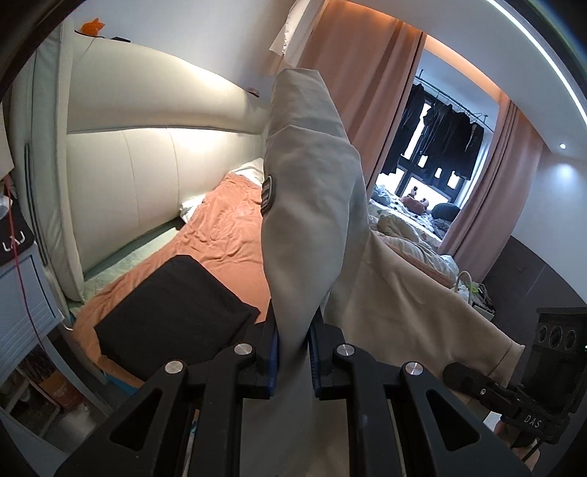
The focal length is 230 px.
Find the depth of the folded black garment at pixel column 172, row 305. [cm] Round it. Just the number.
41
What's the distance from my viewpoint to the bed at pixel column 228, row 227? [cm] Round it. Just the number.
85
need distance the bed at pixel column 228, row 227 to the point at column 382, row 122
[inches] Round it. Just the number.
52
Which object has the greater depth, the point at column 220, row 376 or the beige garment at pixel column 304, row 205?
beige garment at pixel column 304, row 205
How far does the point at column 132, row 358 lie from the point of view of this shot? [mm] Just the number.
276
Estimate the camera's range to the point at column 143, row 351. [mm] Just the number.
297
